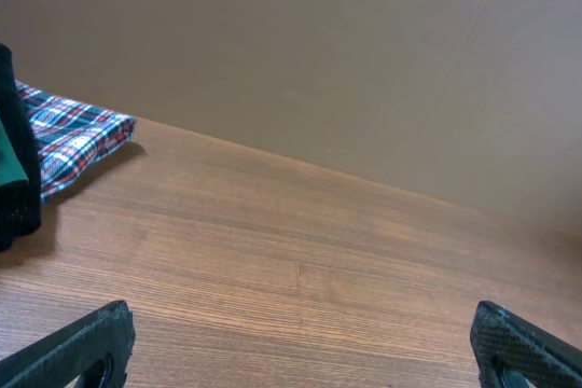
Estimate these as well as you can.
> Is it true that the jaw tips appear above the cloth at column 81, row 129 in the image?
no
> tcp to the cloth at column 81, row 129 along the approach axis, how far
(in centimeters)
32.8 cm
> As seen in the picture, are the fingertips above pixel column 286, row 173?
no
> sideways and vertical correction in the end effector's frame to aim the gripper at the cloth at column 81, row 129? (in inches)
left by 10.4 in, then down by 1.5 in
